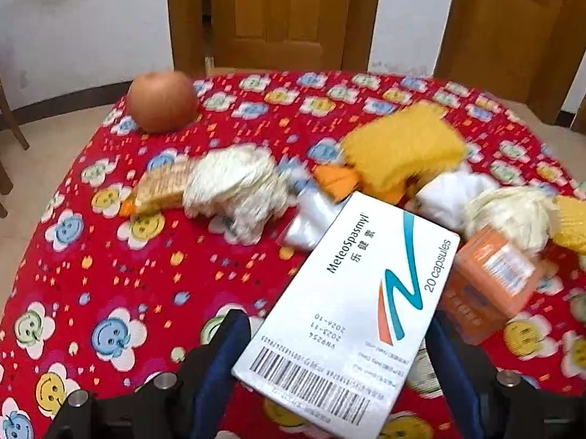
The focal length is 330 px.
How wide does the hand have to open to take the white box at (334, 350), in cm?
4.7 centimeters

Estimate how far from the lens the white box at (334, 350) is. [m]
0.095 meters

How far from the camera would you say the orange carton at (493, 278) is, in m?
0.144 meters

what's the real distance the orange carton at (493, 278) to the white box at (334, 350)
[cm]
9.1 centimeters

